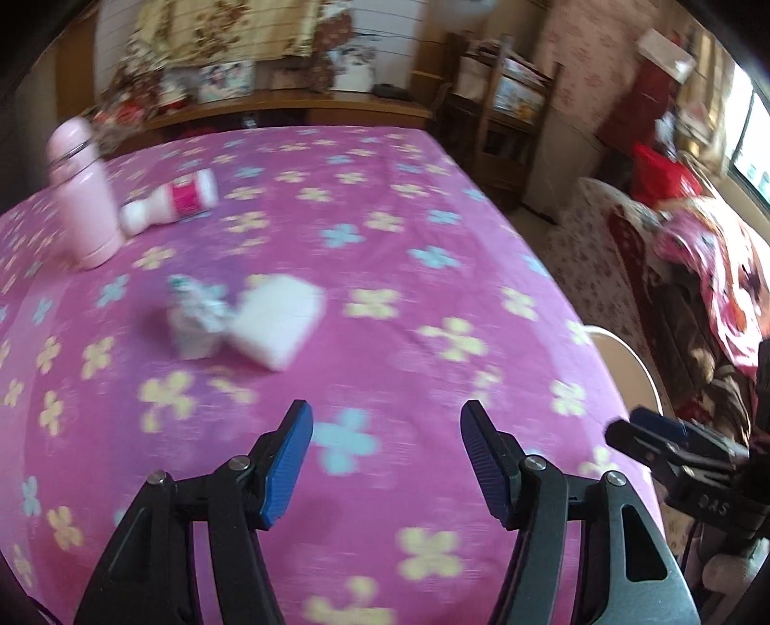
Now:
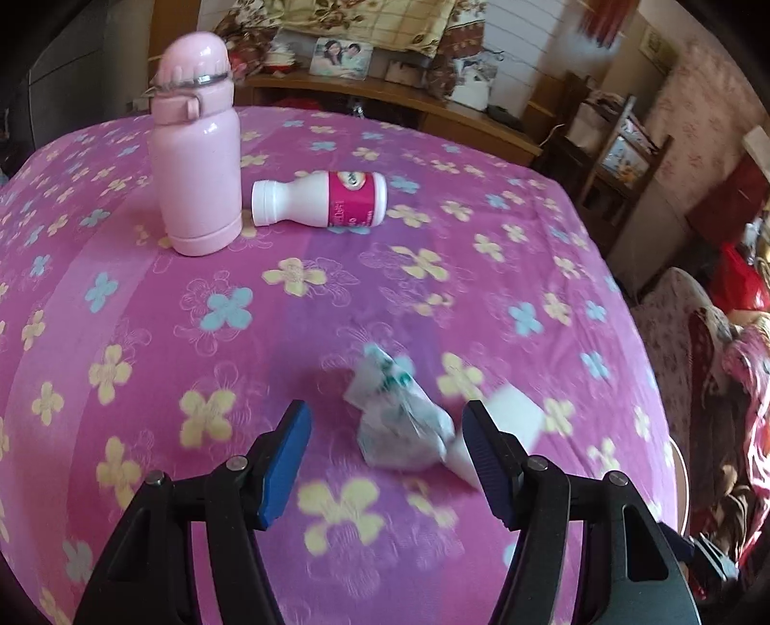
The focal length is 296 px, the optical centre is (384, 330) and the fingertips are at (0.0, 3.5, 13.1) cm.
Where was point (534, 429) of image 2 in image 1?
[310, 307]
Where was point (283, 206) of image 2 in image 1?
[142, 215]
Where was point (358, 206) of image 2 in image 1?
[190, 198]
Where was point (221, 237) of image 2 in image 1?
[107, 249]
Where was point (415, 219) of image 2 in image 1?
[250, 194]
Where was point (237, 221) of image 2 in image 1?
[117, 236]
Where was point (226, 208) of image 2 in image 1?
[104, 229]
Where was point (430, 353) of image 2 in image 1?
[237, 277]
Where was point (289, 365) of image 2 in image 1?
[142, 311]
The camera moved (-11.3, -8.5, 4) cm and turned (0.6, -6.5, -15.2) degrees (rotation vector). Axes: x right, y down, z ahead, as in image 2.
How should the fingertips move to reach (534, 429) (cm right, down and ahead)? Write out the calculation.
Match in image 1: (310, 307)
Lens distortion: too large to triangulate
Depth ≈ 15.1 cm
Right of the camera ≈ 8.8 cm
Down from the camera ≈ 5.8 cm
From the fingertips = (right, down, depth) − fingertips = (8.8, 5.8, 15.1) − (0.0, 3.5, 13.1) = (8.8, 2.3, 2.0) cm
Is that point where the fingertips would close? no
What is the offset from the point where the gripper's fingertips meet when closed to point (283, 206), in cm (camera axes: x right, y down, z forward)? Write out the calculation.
Match in image 1: (142, 215)
Lens distortion: too large to triangulate
Depth ≈ 21.2 cm
Right of the camera ≈ -8.1 cm
Down from the camera ≈ -10.0 cm
From the fingertips = (right, down, depth) − fingertips = (-8.1, -10.0, 21.2) − (0.0, 3.5, 13.1) = (-8.1, -13.5, 8.1) cm
Is that point where the fingertips would close? no
